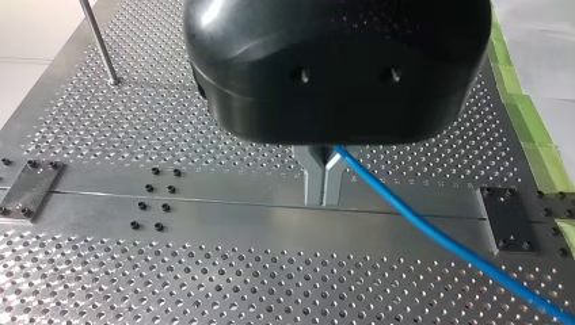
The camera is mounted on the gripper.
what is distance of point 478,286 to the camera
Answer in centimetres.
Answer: 47.4
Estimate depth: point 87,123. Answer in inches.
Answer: 25.1
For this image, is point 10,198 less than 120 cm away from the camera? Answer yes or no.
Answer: Yes
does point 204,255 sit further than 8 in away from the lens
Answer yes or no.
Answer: Yes
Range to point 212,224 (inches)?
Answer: 20.6
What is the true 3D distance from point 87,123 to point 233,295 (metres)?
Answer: 0.373
